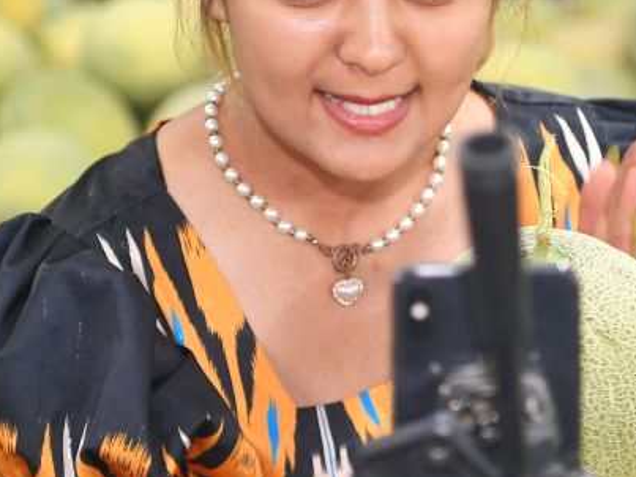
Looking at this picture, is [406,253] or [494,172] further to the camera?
[406,253]

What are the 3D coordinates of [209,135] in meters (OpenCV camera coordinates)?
(-0.10, -0.10, 1.68)

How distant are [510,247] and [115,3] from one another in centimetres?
276

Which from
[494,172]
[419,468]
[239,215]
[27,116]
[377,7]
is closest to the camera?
[494,172]

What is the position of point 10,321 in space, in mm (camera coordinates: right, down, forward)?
(-260, 70, 1557)

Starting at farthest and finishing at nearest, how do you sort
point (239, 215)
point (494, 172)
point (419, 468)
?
1. point (239, 215)
2. point (419, 468)
3. point (494, 172)

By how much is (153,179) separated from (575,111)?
1.45 feet

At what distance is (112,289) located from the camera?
4.98 ft

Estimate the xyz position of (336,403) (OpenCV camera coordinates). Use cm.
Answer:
(2, 14, 157)

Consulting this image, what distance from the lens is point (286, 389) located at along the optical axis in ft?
5.14

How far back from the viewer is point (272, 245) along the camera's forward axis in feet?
5.34

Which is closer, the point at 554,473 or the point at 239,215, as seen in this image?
the point at 554,473

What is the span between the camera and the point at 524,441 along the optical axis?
0.79m

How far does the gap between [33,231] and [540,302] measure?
0.80 meters

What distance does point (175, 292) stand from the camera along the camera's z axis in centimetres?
157

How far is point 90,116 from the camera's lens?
10.5ft

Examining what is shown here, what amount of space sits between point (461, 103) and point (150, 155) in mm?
290

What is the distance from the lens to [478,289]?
736 millimetres

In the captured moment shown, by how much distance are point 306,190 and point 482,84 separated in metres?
0.28

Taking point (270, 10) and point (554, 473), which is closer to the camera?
point (554, 473)

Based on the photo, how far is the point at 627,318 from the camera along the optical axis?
51.8 inches

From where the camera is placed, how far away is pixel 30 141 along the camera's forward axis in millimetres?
2972

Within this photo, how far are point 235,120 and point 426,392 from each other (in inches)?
31.9
